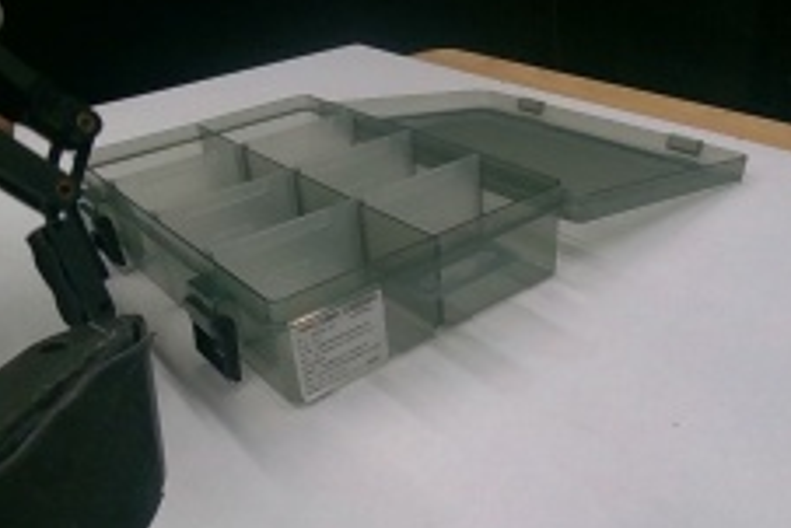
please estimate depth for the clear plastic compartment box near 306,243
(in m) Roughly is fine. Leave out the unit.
0.28
